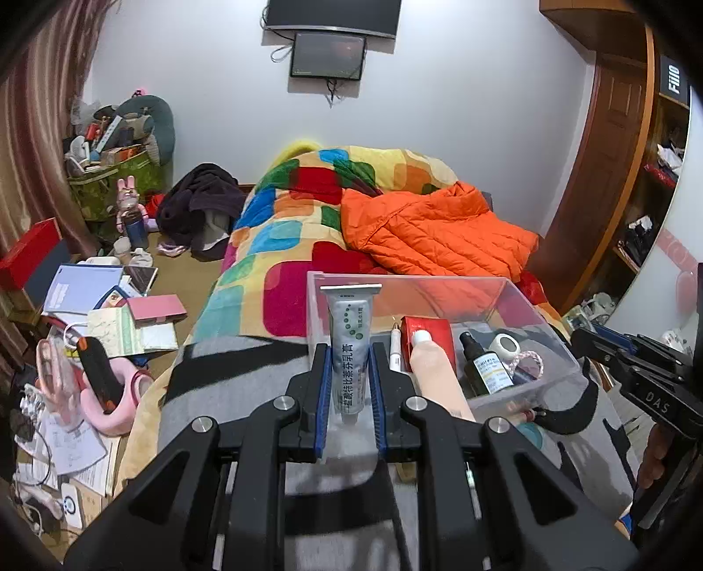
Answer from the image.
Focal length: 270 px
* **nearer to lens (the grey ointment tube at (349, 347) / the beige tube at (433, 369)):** grey ointment tube
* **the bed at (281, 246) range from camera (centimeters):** 58
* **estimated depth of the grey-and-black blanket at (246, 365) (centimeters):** 24
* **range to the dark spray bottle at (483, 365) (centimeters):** 23
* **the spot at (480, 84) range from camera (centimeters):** 126
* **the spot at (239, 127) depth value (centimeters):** 133
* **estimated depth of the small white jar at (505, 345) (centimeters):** 28
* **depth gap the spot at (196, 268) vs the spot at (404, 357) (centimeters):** 47
